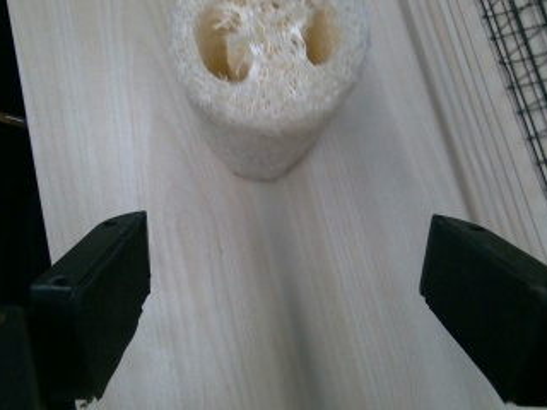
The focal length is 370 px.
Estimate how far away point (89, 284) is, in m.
0.066
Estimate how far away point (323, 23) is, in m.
0.114
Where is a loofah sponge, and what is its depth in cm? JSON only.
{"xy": [269, 53], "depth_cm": 11.4}
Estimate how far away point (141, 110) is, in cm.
19.5
